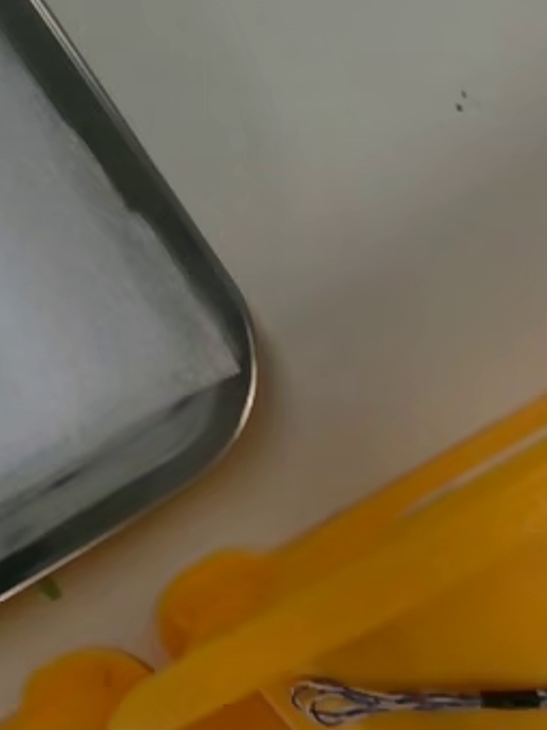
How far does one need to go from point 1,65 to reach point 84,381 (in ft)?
0.295

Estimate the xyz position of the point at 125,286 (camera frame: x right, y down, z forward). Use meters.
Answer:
(-0.042, -0.022, 0.240)

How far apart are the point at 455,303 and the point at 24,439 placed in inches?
5.19

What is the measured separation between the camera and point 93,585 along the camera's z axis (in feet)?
0.887

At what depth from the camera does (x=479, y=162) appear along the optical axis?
23.6 cm

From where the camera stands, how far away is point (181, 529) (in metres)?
0.265

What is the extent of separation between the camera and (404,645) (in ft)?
0.900

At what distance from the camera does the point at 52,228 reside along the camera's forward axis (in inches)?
9.20

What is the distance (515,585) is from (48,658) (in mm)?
154

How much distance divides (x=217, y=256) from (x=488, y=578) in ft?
0.426

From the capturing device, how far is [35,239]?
9.22 inches

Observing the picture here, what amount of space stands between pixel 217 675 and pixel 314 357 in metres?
0.094

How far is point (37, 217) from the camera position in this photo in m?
0.233

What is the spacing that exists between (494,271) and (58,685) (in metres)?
0.188

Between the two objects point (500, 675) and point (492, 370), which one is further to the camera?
point (500, 675)

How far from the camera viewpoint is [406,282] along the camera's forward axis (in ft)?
0.802

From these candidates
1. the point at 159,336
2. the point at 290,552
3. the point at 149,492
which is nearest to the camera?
the point at 149,492

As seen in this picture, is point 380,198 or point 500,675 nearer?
point 380,198

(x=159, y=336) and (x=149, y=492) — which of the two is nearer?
(x=149, y=492)

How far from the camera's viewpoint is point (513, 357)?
251 millimetres

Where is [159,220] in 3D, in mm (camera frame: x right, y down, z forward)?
(-32, -40, 234)

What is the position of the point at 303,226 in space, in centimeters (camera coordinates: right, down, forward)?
(0.8, -3.8, 24.0)

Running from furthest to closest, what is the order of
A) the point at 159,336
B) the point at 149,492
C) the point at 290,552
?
the point at 290,552, the point at 159,336, the point at 149,492
